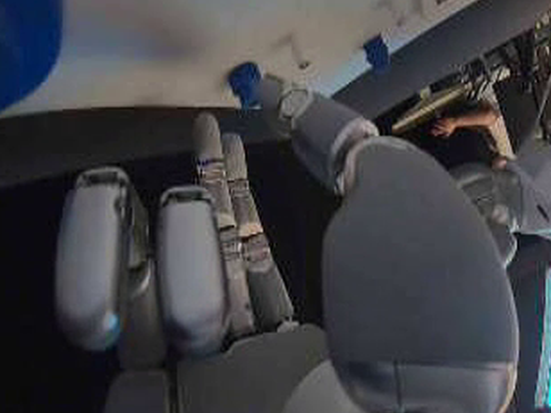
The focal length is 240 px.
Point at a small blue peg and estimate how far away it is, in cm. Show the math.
Position in the image: (247, 83)
Endpoints: (233, 93), (262, 76)
Apparent span = sqrt((262 - 233)^2 + (93 - 76)^2) = 34 px
Physical span: about 2.1 cm
Depth = focal length * physical span / apparent span = 240 * 2.1 / 34 = 14.8 cm
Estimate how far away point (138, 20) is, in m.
0.075
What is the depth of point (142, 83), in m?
0.109
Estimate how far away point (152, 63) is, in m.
0.101
